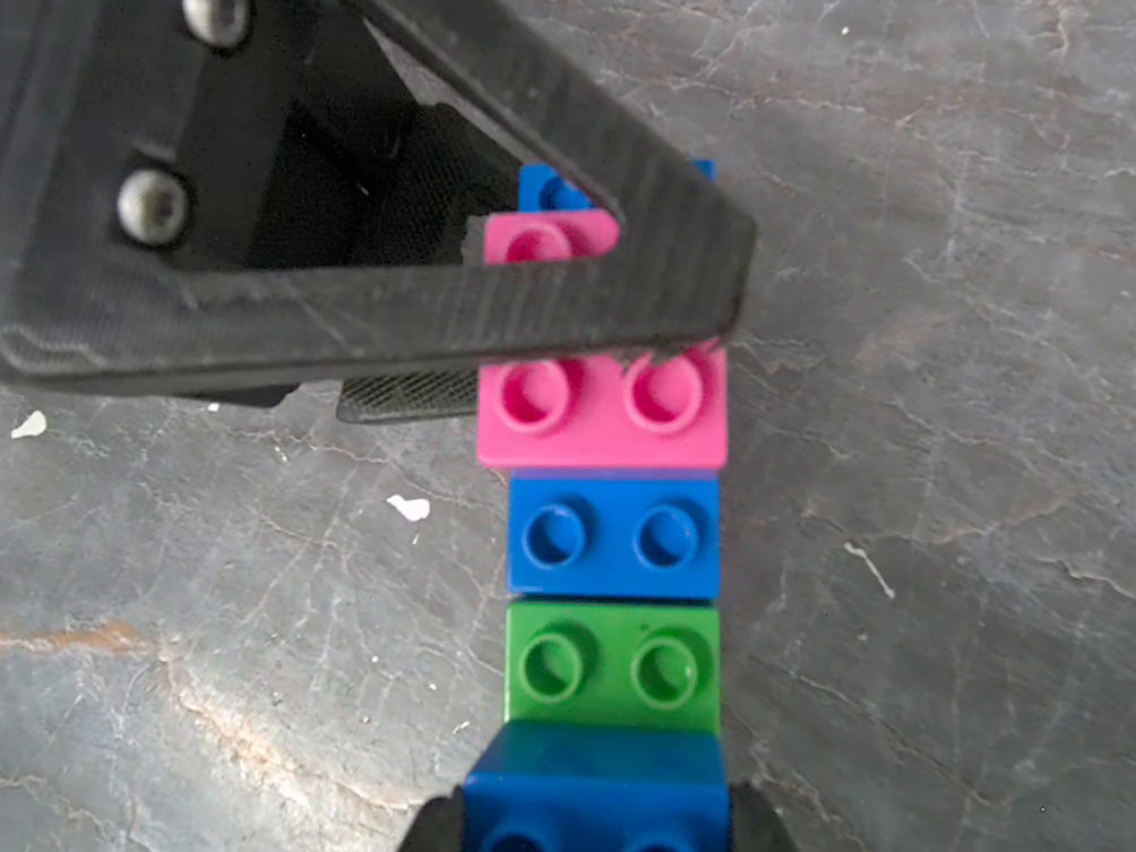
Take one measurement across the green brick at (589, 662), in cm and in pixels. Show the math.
True size ~ 2.8 cm
Endpoints: (507, 657), (718, 671)
Size in pixels = sqrt((718 - 507)**2 + (671 - 657)**2) = 211 px
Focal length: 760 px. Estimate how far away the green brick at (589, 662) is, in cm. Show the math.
Distance from the camera = focal length * true size / size in pixels = 760 * 2.8 / 211 = 10.1 cm
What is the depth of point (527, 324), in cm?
8.6
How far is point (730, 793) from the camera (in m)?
0.091
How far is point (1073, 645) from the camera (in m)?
0.174
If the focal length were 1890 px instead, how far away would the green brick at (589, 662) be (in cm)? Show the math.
Distance from the camera = focal length * true size / size in pixels = 1890 * 2.8 / 211 = 25.1 cm
